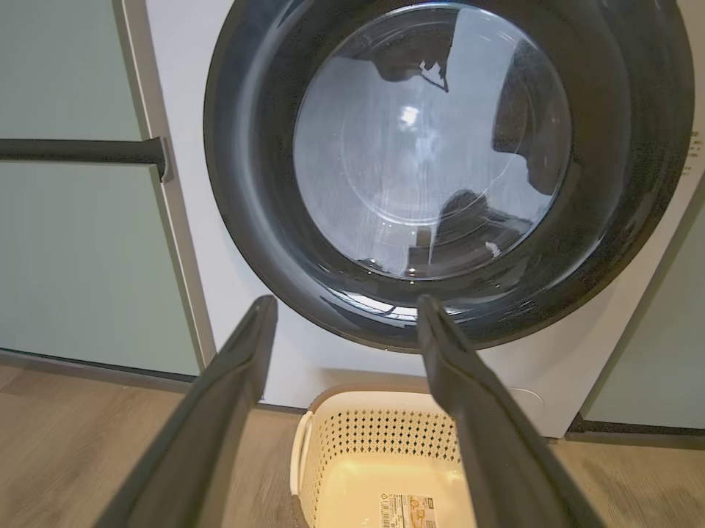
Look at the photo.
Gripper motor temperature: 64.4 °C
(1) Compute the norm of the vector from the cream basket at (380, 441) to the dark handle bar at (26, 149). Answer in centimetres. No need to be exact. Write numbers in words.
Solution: Sixty-nine centimetres.
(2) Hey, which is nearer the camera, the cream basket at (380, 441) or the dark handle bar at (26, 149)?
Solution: The dark handle bar.
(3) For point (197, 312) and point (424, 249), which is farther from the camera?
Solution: Point (197, 312).
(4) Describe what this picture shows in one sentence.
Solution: Two dark gripper fingers point towards a white front-loading washing machine or dryer with a round dark-rimmed door, with a cream plastic basket on the wood-look floor in front of it.
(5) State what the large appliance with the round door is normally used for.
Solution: Washing or drying clothes
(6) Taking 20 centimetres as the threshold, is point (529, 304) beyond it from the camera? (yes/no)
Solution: Yes.
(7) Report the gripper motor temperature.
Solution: 64.4 °C
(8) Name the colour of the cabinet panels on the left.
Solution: Pale green
